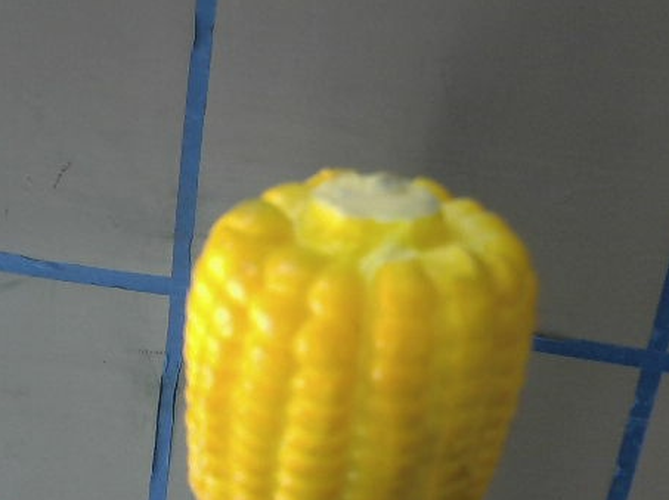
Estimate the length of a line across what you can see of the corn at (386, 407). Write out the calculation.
True size ~ 4.9 cm
Endpoints: (186, 395), (512, 415)
Apparent size = sqrt((512 - 186)**2 + (415 - 395)**2) = 327 px
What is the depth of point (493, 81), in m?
0.320
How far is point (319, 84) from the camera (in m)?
0.333
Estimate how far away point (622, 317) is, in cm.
33.2
